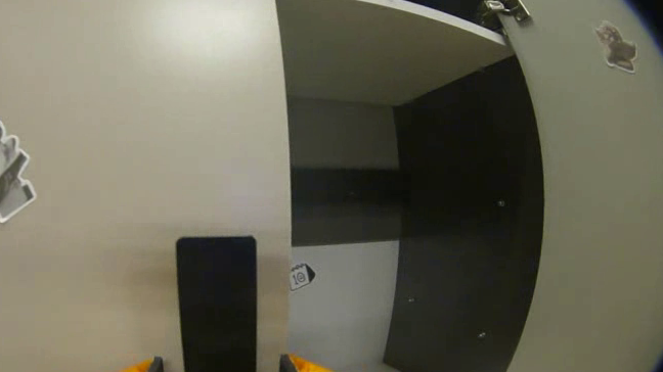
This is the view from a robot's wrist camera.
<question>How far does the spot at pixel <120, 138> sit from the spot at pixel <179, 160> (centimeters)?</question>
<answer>Just about 3.1 centimeters.</answer>
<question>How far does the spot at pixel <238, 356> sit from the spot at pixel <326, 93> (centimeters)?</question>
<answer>Just about 38.2 centimeters.</answer>
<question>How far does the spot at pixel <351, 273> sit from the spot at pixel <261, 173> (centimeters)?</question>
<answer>Just about 37.0 centimeters.</answer>
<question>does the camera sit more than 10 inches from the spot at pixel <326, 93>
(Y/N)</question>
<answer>Y</answer>
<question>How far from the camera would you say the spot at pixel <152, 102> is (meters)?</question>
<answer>That's 0.132 meters.</answer>
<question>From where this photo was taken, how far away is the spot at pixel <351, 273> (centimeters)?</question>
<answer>The depth is 47.7 centimeters.</answer>
